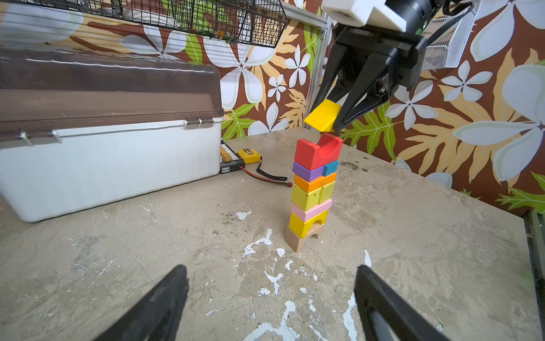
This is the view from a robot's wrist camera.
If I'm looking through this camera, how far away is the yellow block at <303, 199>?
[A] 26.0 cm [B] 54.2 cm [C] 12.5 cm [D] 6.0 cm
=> [A]
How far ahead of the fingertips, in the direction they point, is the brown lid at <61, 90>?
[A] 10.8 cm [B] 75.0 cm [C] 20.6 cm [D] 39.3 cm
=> [C]
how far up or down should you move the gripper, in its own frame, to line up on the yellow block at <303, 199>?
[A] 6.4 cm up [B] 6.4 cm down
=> [B]
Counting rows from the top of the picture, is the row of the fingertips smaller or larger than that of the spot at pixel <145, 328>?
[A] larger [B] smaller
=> [B]
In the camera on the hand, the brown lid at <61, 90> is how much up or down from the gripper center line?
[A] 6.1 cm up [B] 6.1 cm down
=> [A]
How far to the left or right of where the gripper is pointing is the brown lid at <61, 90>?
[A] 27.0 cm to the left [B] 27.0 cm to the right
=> [A]
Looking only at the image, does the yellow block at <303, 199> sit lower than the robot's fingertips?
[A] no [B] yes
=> [A]
